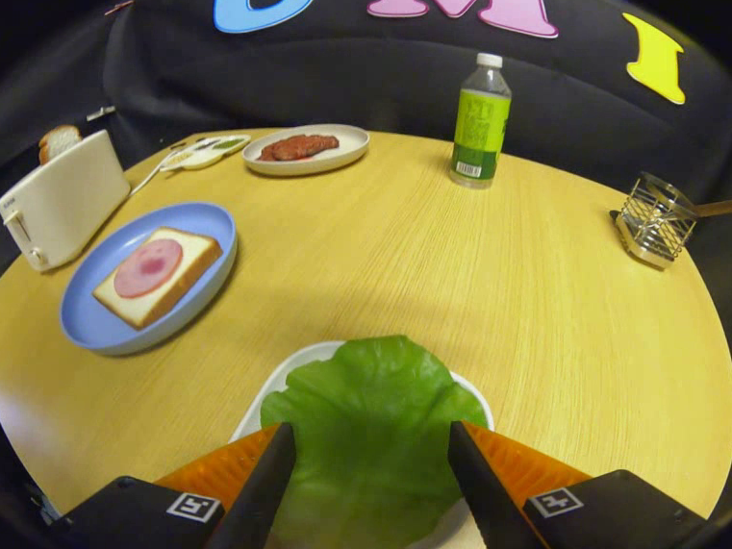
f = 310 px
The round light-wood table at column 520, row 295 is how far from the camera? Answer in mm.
I'd say 246 millimeters.
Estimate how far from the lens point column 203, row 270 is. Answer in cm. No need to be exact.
It's 26 centimeters away.
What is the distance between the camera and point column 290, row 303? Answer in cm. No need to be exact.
About 24 centimeters from the camera.
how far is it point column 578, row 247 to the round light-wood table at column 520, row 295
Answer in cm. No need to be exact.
That's roughly 13 centimeters.
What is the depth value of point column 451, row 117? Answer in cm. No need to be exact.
Estimated at 55 centimeters.
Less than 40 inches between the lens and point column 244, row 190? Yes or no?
Yes
